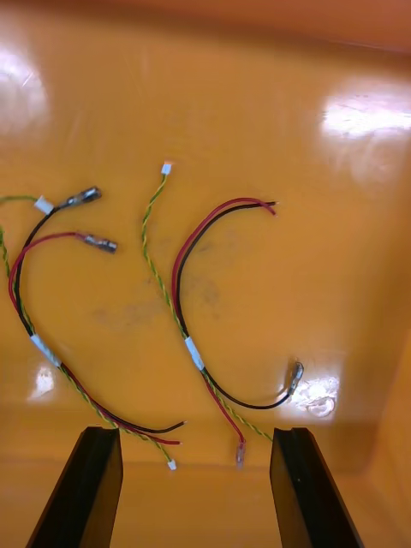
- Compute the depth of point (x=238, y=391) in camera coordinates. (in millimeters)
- 220 millimeters
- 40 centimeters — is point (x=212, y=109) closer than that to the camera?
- yep
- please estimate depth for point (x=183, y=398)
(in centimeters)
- 21.8 centimeters
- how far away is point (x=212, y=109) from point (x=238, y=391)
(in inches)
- 6.6 inches
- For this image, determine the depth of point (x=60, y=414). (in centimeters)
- 21.4 centimeters
